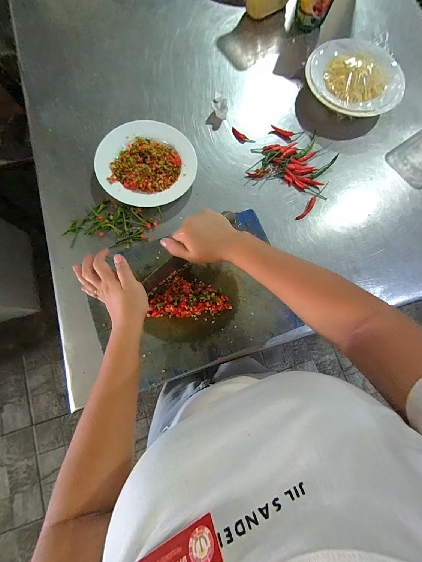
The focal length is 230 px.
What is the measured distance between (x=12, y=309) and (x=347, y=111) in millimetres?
1521

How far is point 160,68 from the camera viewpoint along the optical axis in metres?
0.551

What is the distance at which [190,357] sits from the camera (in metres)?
0.388

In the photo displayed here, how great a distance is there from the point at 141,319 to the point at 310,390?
0.226 metres

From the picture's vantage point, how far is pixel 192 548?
12.8 centimetres

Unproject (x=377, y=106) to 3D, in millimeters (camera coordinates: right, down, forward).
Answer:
(377, -396, 517)

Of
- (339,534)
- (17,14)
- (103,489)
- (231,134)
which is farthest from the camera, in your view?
(17,14)

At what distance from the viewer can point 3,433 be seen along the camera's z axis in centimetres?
115.9

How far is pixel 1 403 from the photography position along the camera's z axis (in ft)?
3.879

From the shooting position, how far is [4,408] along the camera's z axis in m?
1.180

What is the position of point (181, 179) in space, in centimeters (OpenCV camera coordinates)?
(-6.0, -20.9, 46.9)

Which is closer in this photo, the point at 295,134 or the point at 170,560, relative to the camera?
the point at 170,560

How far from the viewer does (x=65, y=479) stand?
234 millimetres

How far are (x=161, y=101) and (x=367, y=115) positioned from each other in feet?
1.545

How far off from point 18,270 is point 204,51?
4.108 feet

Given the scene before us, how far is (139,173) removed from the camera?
1.462 ft

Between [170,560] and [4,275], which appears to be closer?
[170,560]

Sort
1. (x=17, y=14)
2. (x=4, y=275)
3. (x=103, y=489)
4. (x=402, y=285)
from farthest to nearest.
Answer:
(x=4, y=275), (x=17, y=14), (x=402, y=285), (x=103, y=489)

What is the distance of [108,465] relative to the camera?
9.55 inches

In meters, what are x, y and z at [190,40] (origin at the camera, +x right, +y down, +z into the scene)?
(-0.051, -0.610, 0.578)

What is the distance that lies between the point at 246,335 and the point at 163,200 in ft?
1.020

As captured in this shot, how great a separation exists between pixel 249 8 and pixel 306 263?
0.753 metres
